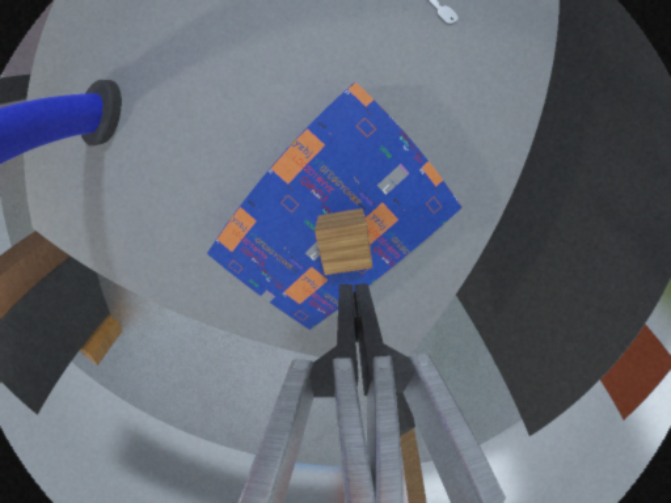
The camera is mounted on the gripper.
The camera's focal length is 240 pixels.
Camera distance of the book at (332, 181)?
A) 0.131 meters
B) 0.187 meters
C) 0.268 meters
B
what is distance between the key at (444, 12) and the point at (100, 282)
A) 4.250 meters
B) 2.115 meters
B
What distance is the key at (444, 12) from the camera at?
A) 0.127 meters
B) 0.218 meters
C) 0.074 meters
D) 0.374 meters
A
Distance of the point at (249, 368) from the lens?
A) 0.685 meters
B) 1.382 meters
B
The point at (430, 296) and the block at (344, 241): which is further from the camera?
A) the block at (344, 241)
B) the point at (430, 296)
B
Find which of the point at (278, 115) and the point at (100, 282) lies farther from the camera.
A) the point at (100, 282)
B) the point at (278, 115)
A
Camera-to-point at (553, 332) range?
A) 0.320 meters
B) 0.141 meters
C) 0.213 meters
D) 0.483 meters
A
